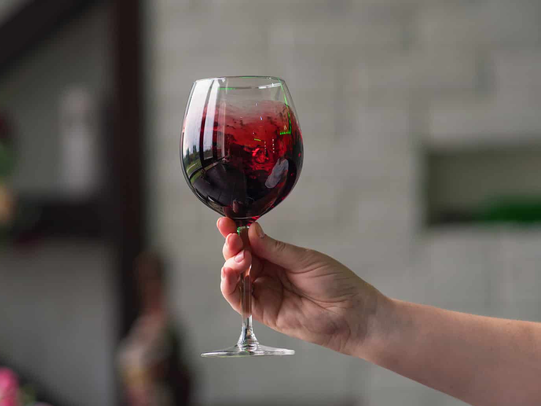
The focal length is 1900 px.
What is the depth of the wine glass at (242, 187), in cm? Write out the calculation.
Edges: (240, 75), (240, 356)
Real size: about 20.8 cm
Apparent size = 356 - 75 = 281 px
Depth = focal length * real size / apparent size = 1900 * 20.8 / 281 = 140.6 cm
